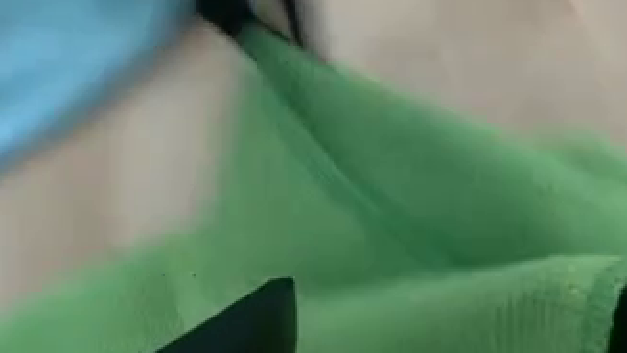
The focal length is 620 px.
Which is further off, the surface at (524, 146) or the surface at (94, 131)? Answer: The surface at (94, 131).
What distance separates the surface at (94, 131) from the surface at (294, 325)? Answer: 7.7 inches.
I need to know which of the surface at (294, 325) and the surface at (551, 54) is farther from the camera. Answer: The surface at (551, 54).
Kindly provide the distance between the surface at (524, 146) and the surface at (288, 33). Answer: 3.8 inches.
